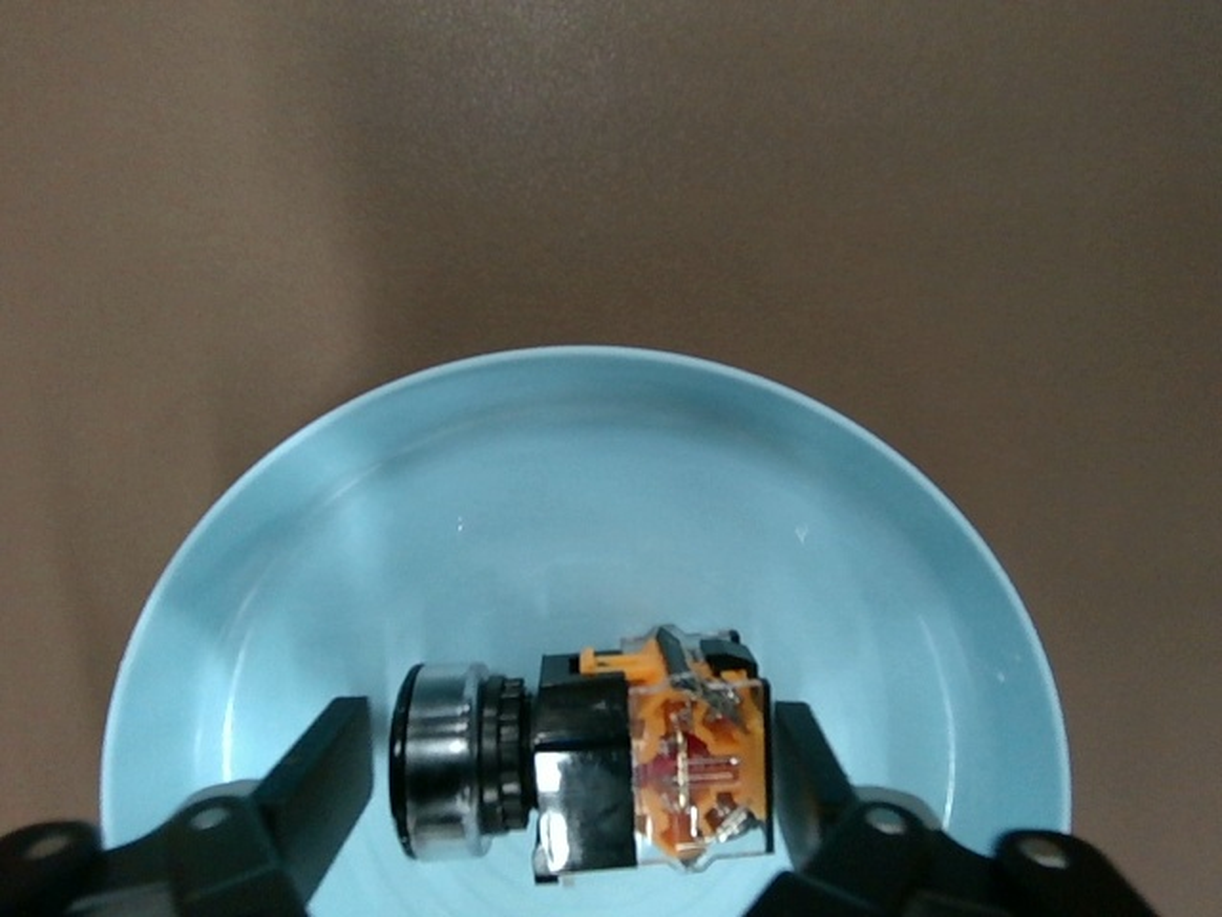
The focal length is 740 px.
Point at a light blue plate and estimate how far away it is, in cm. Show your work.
Position in the image: (503, 511)
Edges: (136, 632), (1032, 632)
Span in pixels = 1032 - 136 = 896 px
Physical span ≈ 16.5 cm
Depth = focal length × physical span / span in pixels = 740 × 16.5 / 896 = 13.6 cm
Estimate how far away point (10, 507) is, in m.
0.15
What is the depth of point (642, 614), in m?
0.15
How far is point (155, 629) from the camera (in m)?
0.14
